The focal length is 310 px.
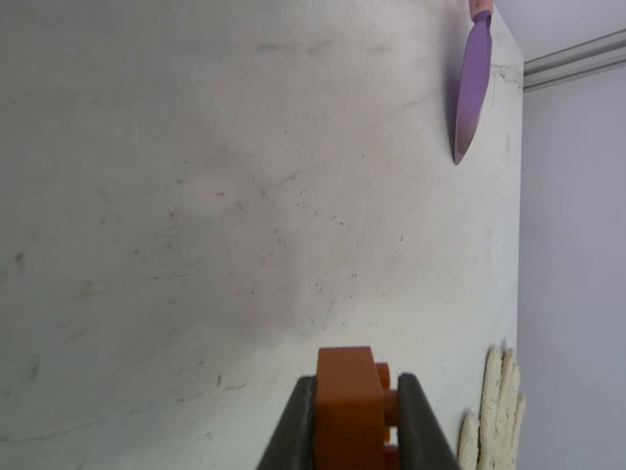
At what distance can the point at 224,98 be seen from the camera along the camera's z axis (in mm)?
122

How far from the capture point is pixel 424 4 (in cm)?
21.0

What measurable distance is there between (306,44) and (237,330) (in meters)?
0.122

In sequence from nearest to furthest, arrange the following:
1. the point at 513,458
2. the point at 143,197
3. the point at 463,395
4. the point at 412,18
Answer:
1. the point at 143,197
2. the point at 412,18
3. the point at 463,395
4. the point at 513,458

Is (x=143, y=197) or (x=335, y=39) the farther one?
(x=335, y=39)

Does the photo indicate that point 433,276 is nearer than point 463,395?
Yes

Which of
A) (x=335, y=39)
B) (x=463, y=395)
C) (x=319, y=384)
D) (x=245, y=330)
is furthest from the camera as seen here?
(x=463, y=395)

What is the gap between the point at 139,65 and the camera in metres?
0.104

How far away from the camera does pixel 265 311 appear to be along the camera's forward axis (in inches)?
5.34

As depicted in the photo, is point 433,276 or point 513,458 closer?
point 433,276

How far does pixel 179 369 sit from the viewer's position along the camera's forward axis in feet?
0.380

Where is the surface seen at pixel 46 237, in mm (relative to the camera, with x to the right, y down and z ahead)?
(-70, 0, 93)

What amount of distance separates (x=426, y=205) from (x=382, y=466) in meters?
0.178

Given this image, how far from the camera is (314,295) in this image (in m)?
0.153

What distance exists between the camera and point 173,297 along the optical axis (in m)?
0.114

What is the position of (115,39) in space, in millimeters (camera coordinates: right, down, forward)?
(-59, -56, 100)

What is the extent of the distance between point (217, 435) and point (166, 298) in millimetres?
53

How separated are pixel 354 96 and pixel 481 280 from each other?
0.215 metres

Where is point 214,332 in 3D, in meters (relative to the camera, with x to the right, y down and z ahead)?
(-0.035, 0.033, 0.123)

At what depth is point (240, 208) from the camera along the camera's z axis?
5.02 inches

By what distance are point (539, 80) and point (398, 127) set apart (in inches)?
14.89

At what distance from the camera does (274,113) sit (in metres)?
0.135

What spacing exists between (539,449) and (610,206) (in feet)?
1.034
